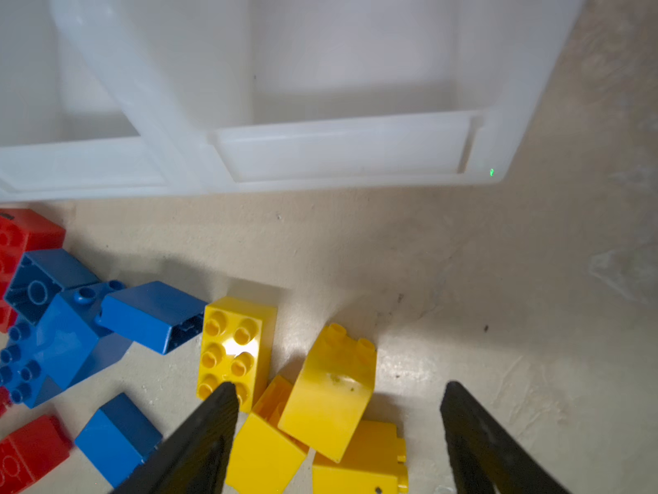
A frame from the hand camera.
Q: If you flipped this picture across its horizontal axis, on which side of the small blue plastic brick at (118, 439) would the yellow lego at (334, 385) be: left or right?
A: right
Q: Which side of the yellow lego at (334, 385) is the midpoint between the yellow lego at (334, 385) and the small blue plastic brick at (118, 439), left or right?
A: left
